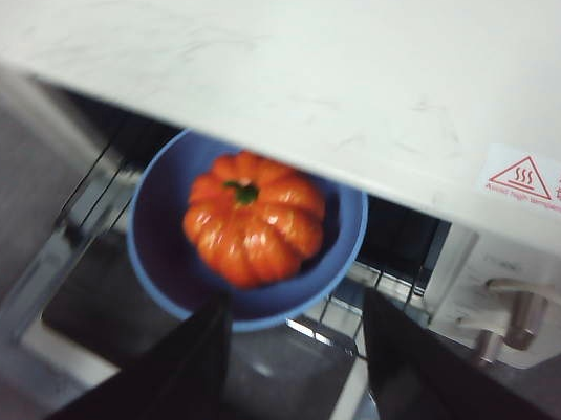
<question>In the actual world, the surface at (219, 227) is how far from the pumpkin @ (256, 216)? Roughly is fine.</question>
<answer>2 cm</answer>
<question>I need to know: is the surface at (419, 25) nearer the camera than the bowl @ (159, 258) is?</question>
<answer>Yes</answer>
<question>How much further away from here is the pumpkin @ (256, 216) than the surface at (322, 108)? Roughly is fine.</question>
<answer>6 cm</answer>
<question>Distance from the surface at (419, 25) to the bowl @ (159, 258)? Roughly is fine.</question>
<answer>18 cm</answer>
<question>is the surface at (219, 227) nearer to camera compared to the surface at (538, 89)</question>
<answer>No</answer>
